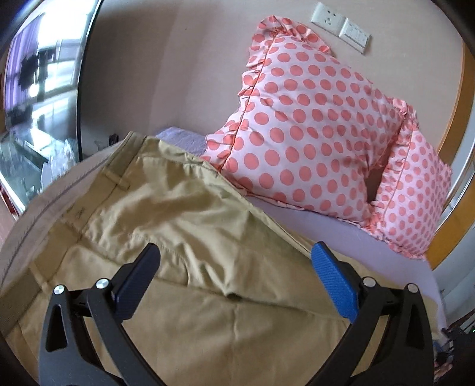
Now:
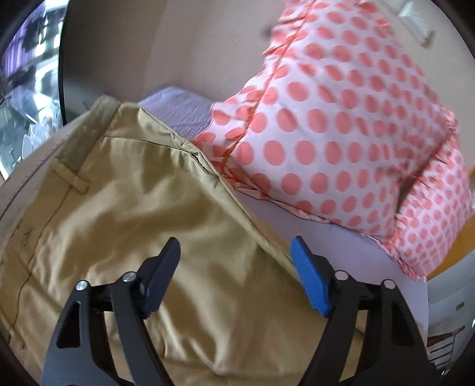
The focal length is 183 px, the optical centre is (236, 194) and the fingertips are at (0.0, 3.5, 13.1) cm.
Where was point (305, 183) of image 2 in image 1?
[276, 178]
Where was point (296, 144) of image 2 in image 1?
[265, 153]
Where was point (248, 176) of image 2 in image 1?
[236, 180]
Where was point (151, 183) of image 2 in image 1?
[172, 184]
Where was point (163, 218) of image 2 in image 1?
[183, 202]
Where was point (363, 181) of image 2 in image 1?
[323, 172]
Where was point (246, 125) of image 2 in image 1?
[231, 147]
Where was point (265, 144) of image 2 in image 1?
[244, 156]
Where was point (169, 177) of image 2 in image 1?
[184, 181]
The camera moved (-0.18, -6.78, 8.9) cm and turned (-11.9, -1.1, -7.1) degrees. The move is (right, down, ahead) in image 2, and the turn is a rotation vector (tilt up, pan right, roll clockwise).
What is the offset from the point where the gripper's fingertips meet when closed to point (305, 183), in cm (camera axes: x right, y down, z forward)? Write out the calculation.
In image 1: (276, 178)
Lens distortion: small
Without the rotation = (276, 178) rotated by (11.9, 1.1, 7.1) degrees = (285, 144)
Disparity in y = 144 − 183 = -39 px
Pixels from centre = 144 − 194 = -50 px
Depth = (focal length × move down − pixels from centre × move ahead) ÷ disparity = (183 × (-6.78) − (-50) × 8.9) ÷ (-39) = (-1240.74 − (-445)) ÷ (-39) = -795.74 ÷ (-39) = 20.4 cm
Right of the camera ≈ 8.1 cm
Down from the camera ≈ -1.3 cm
From the fingertips = (right, down, depth) − fingertips = (8.1, -1.3, 20.4) − (0.0, 3.5, 13.1) = (8.1, -4.8, 7.3) cm
Would closing now pinch that exact spot? no
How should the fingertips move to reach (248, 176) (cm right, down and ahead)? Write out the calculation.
In image 1: (236, 180)
Lens distortion: small
Without the rotation = (236, 180) rotated by (11.9, 1.1, 7.1) degrees = (244, 141)
Disparity in y = 141 − 176 = -35 px
Pixels from centre = 141 − 194 = -53 px
Depth = (focal length × move down − pixels from centre × move ahead) ÷ disparity = (183 × (-6.78) − (-53) × 8.9) ÷ (-35) = (-1240.74 − (-471.7)) ÷ (-35) = -769.04 ÷ (-35) = 22.0 cm
Right of the camera = (x − centre x) × depth ÷ focal length = (248 − 236) × 22.0 ÷ 183 = 1.4 cm
Down from the camera = (y − centre y) × depth ÷ focal length = (176 − 194) × 22.0 ÷ 183 = -2.2 cm
From the fingertips = (right, down, depth) − fingertips = (1.4, -2.2, 22.0) − (0.0, 3.5, 13.1) = (1.4, -5.7, 8.9) cm
Would closing now pinch that exact spot? no
